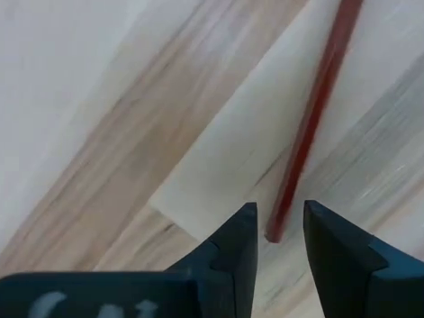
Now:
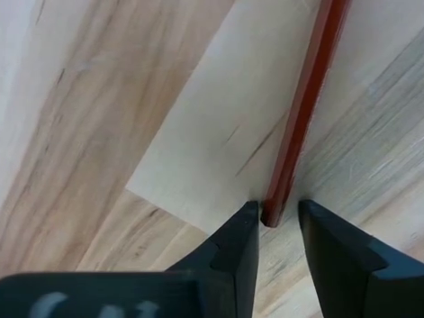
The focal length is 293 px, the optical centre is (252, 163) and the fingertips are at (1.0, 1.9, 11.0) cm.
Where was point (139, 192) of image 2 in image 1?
[158, 207]
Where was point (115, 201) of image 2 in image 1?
[135, 215]
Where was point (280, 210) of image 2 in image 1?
[283, 225]
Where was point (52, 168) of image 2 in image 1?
[86, 182]
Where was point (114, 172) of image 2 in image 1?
[140, 188]
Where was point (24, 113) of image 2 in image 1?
[79, 132]
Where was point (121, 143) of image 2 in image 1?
[151, 164]
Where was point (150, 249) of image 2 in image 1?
[159, 265]
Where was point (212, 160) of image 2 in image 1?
[226, 182]
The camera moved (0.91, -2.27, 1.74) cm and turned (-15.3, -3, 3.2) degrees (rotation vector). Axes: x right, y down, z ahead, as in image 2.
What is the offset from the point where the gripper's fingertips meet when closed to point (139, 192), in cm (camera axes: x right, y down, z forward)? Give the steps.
Same point in image 1: (158, 207)
Lens distortion: small
Corrected for the turn = (158, 207) rotated by (15.3, 3, -3.2) degrees = (176, 133)
Disparity in y = 133 - 192 = -59 px
Pixels from centre = 133 - 163 = -30 px
Depth = (focal length × move down - pixels from centre × move ahead) / disparity = (293 × (-2.27) - (-30) × 1.74) / (-59) = (-665.11 - (-52.2)) / (-59) = -612.91 / (-59) = 10.4 cm
Right of the camera = (x - centre x) × depth / focal length = (139 - 252) × 10.4 / 293 = -4.0 cm
Down from the camera = (y - centre y) × depth / focal length = (192 - 163) × 10.4 / 293 = 1.0 cm
Offset = (right, down, depth) - fingertips = (-4.0, 1.0, 10.4) - (1.0, 1.9, 11.0) = (-5.0, -0.9, -0.6) cm
Between the fingers? no
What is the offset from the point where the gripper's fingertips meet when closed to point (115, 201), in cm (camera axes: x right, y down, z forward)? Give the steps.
Same point in image 1: (135, 215)
Lens distortion: small
Corrected for the turn = (135, 215) rotated by (15.3, 3, -3.2) degrees = (155, 142)
Disparity in y = 142 - 201 = -59 px
Pixels from centre = 142 - 163 = -21 px
Depth = (focal length × move down - pixels from centre × move ahead) / disparity = (293 × (-2.27) - (-21) × 1.74) / (-59) = (-665.11 - (-36.54)) / (-59) = -628.57 / (-59) = 10.7 cm
Right of the camera = (x - centre x) × depth / focal length = (115 - 252) × 10.7 / 293 = -5.0 cm
Down from the camera = (y - centre y) × depth / focal length = (201 - 163) × 10.7 / 293 = 1.4 cm
Offset = (right, down, depth) - fingertips = (-5.0, 1.4, 10.7) - (1.0, 1.9, 11.0) = (-6.0, -0.5, -0.3) cm
Between the fingers? no
